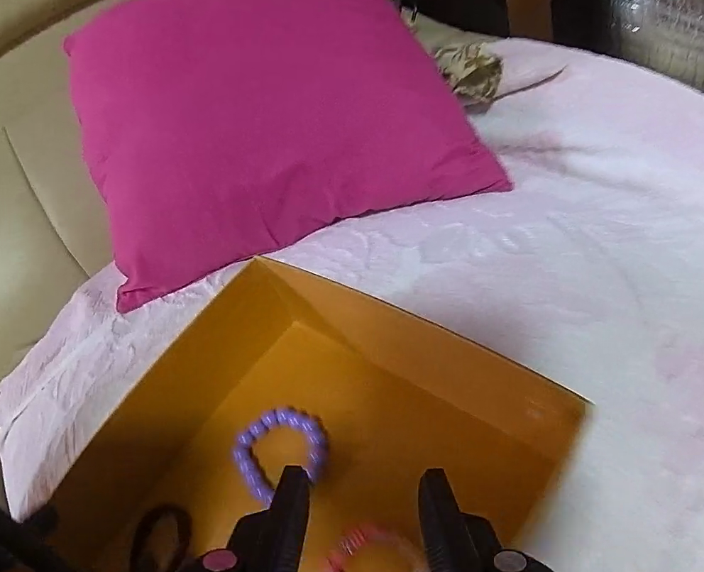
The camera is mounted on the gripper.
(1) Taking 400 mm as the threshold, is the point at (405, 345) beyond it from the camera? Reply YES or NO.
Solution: NO.
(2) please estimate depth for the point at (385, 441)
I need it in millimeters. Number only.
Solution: 209
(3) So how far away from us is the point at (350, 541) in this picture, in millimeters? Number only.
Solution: 174
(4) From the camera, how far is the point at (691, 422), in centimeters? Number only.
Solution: 18.1
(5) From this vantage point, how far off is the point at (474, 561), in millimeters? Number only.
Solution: 70
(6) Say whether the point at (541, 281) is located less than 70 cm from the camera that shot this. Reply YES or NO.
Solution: YES.
